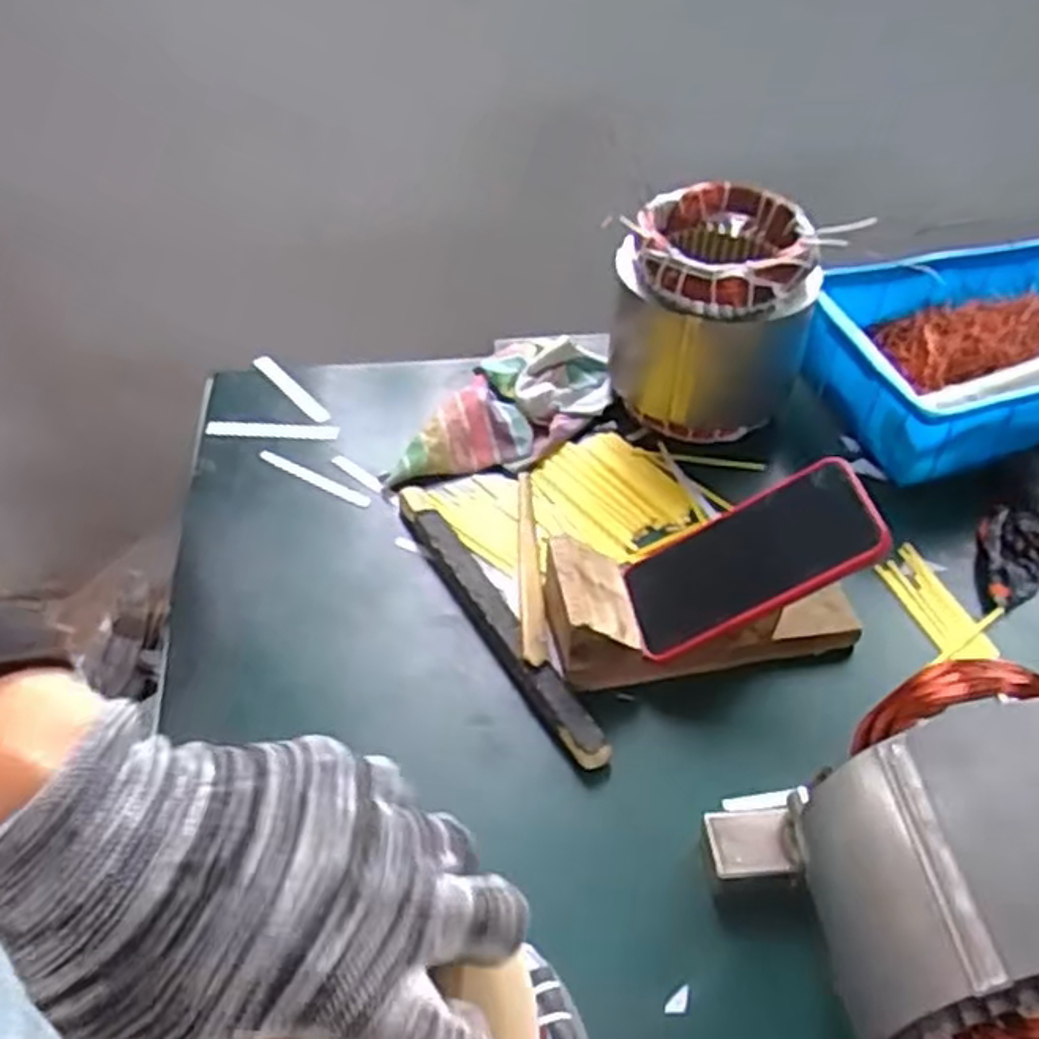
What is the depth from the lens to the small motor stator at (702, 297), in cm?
79.7
